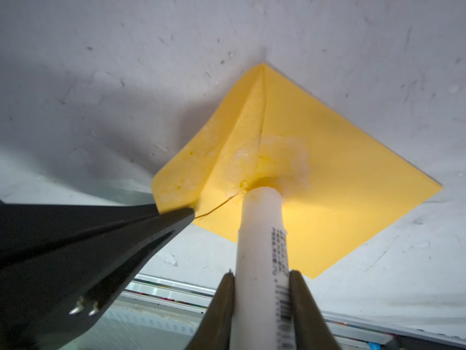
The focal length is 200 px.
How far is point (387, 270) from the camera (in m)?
0.148
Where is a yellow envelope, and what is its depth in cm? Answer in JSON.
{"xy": [272, 139], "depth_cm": 10.0}
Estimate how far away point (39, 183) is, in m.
0.141
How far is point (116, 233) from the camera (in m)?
0.091
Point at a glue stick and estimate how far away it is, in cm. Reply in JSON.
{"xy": [262, 314], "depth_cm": 6.9}
